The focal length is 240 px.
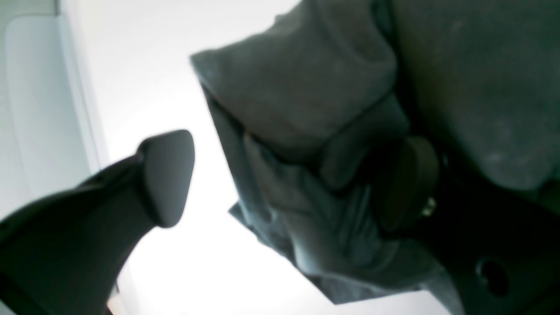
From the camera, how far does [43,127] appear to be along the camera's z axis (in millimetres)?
423

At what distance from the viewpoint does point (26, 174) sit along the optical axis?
42.0 centimetres

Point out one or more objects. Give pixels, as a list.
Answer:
- bunched t-shirt [306, 87]

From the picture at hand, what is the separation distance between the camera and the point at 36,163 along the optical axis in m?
0.429

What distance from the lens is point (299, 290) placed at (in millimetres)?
183
